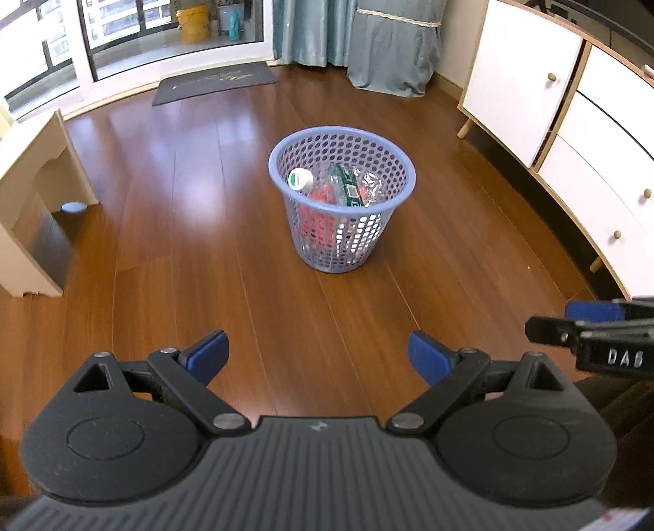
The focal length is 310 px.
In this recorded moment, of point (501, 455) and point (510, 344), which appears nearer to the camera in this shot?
point (501, 455)

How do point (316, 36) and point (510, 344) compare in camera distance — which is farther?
point (316, 36)

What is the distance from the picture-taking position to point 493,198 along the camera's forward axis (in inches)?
31.60

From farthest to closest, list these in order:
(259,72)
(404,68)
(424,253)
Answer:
(259,72) > (404,68) > (424,253)

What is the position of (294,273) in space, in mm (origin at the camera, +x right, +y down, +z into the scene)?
(-64, 14, 613)

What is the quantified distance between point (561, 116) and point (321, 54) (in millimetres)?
1127

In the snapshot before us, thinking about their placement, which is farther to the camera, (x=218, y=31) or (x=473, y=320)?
(x=218, y=31)

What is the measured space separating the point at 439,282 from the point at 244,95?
110.9 centimetres

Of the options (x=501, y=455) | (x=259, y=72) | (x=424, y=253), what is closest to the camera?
(x=501, y=455)

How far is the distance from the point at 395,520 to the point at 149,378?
0.270 feet

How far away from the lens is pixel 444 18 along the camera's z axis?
1.022 metres

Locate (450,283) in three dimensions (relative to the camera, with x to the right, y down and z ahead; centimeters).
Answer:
(26.7, 3.7, 61.3)

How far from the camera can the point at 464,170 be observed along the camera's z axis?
875 millimetres

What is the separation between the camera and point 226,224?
68.5 centimetres

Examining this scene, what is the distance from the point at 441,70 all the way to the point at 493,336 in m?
1.426

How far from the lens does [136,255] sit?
0.621 metres

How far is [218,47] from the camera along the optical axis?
4.173 feet

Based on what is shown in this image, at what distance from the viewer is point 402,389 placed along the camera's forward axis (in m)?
0.480

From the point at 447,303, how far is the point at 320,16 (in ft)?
4.361

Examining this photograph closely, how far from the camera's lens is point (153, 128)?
97.6cm

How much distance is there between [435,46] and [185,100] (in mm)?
1138

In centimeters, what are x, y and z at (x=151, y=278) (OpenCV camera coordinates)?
(-38.4, 2.6, 58.7)

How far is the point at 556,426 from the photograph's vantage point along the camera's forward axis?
0.157 ft
